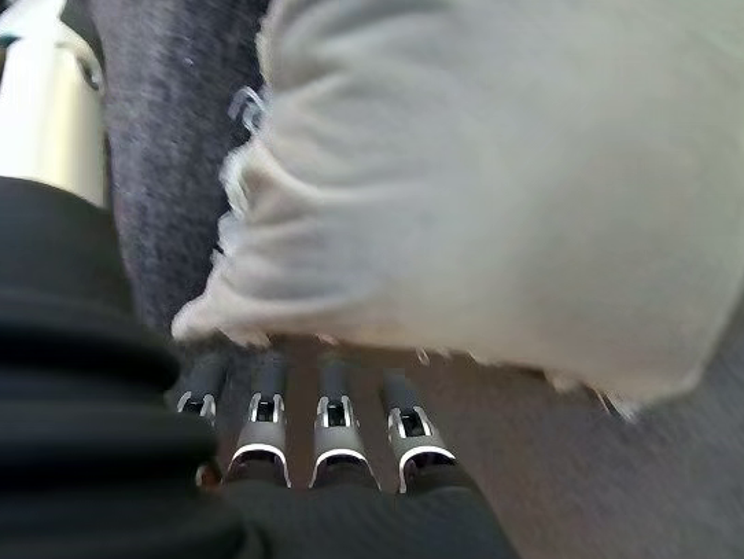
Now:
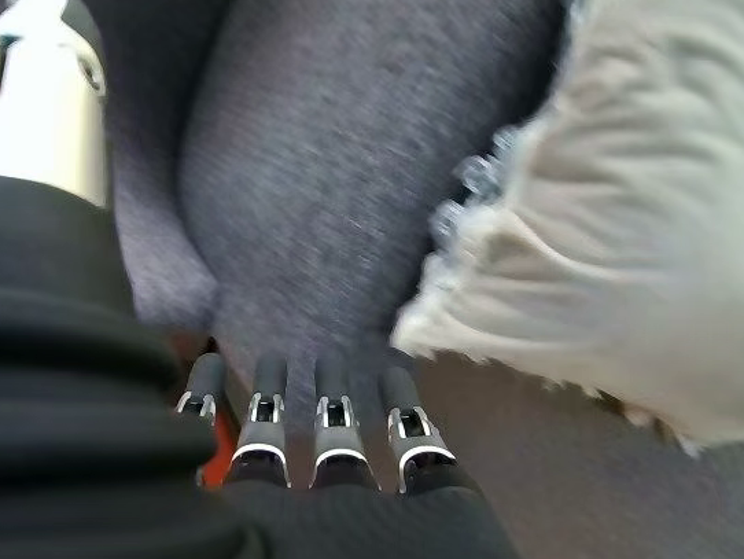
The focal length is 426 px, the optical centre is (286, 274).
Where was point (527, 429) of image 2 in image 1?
[460, 411]
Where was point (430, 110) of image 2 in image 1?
[171, 38]
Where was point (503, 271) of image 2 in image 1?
[260, 217]
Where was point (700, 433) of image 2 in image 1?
[633, 389]
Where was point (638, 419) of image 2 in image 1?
[565, 384]
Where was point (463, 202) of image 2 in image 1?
[243, 147]
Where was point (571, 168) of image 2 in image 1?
[298, 67]
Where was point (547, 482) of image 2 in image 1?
[485, 471]
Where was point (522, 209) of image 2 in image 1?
[264, 134]
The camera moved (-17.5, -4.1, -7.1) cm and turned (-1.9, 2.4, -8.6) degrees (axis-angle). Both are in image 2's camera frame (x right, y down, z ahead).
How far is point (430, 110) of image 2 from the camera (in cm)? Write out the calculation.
In image 1: (171, 38)
Lens distortion: small
With the camera's turn undone = (171, 38) rotated by (1.9, -2.4, 8.6) degrees = (188, 0)
Parallax in x = 188 − 430 = -242 px
Pixels from centre = 188 − 286 = -98 px
Depth = (focal length × move right − pixels from centre × move ahead) / parallax = (426 × (-17.5) − (-98) × (-7.1)) / (-242) = (-7455 − 695.8) / (-242) = -8150.8 / (-242) = 33.7 cm
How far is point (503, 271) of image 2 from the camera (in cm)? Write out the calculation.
In image 1: (260, 217)
Lens distortion: small
With the camera's turn undone = (260, 217) rotated by (1.9, -2.4, 8.6) degrees = (252, 198)
Parallax in x = 252 − 503 = -251 px
Pixels from centre = 252 − 286 = -34 px
Depth = (focal length × move right − pixels from centre × move ahead) / parallax = (426 × (-17.5) − (-34) × (-7.1)) / (-251) = (-7455 − 241.4) / (-251) = -7696.4 / (-251) = 30.7 cm
